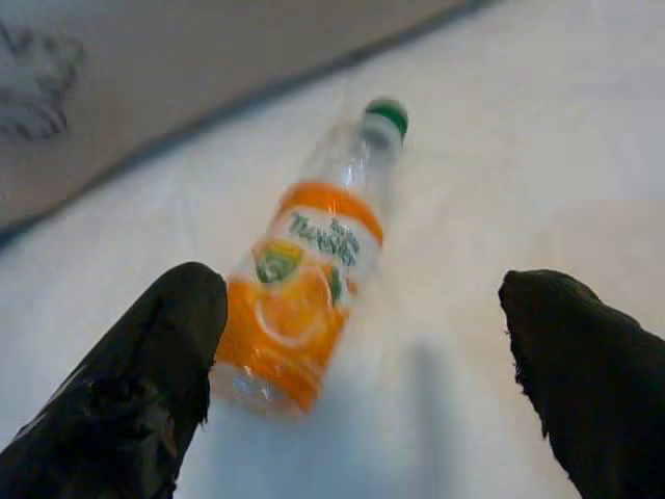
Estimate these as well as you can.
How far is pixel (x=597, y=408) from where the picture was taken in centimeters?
6.8 centimetres
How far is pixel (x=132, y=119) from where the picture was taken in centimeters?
21.2 centimetres
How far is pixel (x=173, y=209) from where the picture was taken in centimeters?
24.9 centimetres
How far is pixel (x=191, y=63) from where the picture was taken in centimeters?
21.0 centimetres
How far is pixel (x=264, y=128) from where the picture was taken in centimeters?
28.1 centimetres
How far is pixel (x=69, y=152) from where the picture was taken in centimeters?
20.3 centimetres
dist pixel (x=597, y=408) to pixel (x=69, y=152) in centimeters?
22.8 centimetres
